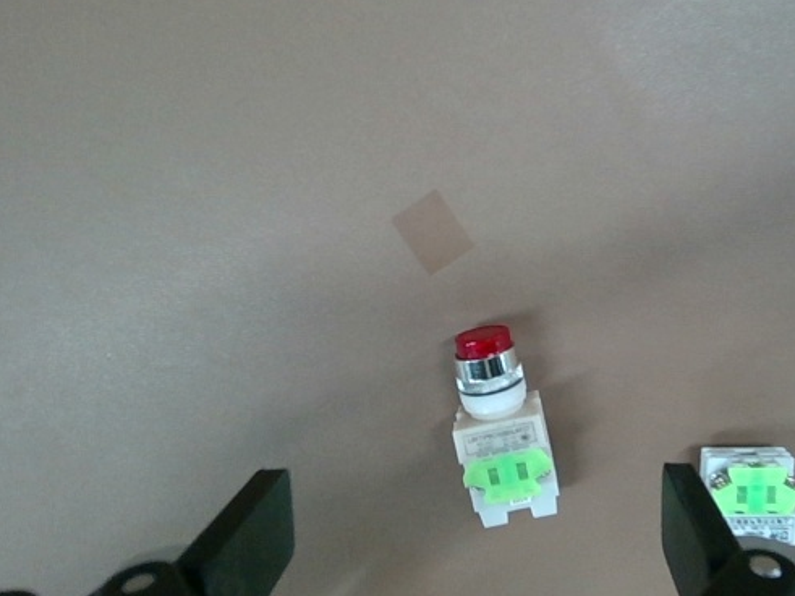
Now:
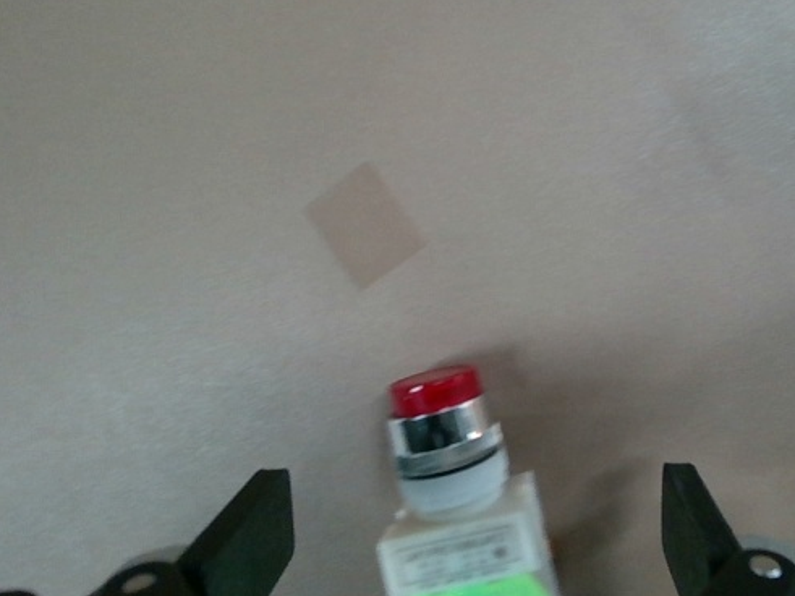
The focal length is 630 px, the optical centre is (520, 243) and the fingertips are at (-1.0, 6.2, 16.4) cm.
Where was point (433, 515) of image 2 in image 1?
[483, 416]
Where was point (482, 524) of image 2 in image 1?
[514, 422]
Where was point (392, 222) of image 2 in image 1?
[452, 231]
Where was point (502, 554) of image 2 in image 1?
[526, 438]
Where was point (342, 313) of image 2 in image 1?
[417, 288]
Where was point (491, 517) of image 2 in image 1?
[519, 418]
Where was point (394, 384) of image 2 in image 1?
[456, 337]
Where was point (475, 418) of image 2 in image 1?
[508, 361]
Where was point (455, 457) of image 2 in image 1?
[496, 384]
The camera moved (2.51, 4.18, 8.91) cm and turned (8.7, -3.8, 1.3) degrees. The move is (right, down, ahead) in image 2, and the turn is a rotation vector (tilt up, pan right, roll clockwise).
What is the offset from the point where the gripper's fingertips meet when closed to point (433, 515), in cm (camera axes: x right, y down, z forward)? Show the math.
Match in image 1: (483, 416)
Lens distortion: small
Without the rotation = (483, 416) rotated by (-8.7, 3.8, -1.3) degrees = (529, 524)
Parallax in x = 529 - 433 = 96 px
Pixels from centre = 529 - 520 = 9 px
Depth = (focal length × move right - pixels from centre × move ahead) / parallax = (630 × 2.51 - 9 × 8.91) / 96 = (1581.3 - 80.19) / 96 = 1501.11 / 96 = 15.6 cm
Right of the camera = (x - centre x) × depth / focal length = (433 - 520) × 15.6 / 630 = -2.2 cm
Down from the camera = (y - centre y) × depth / focal length = (515 - 243) × 15.6 / 630 = 6.7 cm
From the fingertips = (right, down, depth) - fingertips = (-2.2, 6.7, 15.6) - (-1.0, 6.2, 16.4) = (-1.2, 0.5, -0.8) cm
Between the fingers? yes
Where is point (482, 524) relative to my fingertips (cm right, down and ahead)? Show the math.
Match in image 1: (514, 422)
Lens distortion: small
Without the rotation = (514, 422) rotated by (-8.7, 3.8, -1.3) degrees = (562, 531)
Parallax in x = 562 - 482 = 80 px
Pixels from centre = 562 - 520 = 42 px
Depth = (focal length × move right - pixels from centre × move ahead) / parallax = (630 × 2.51 - 42 × 8.91) / 80 = (1581.3 - 374.22) / 80 = 1207.08 / 80 = 15.1 cm
Right of the camera = (x - centre x) × depth / focal length = (482 - 520) × 15.1 / 630 = -0.9 cm
Down from the camera = (y - centre y) × depth / focal length = (524 - 243) × 15.1 / 630 = 6.7 cm
From the fingertips = (right, down, depth) - fingertips = (-0.9, 6.7, 15.1) - (-1.0, 6.2, 16.4) = (0.1, 0.5, -1.3) cm
Between the fingers? yes
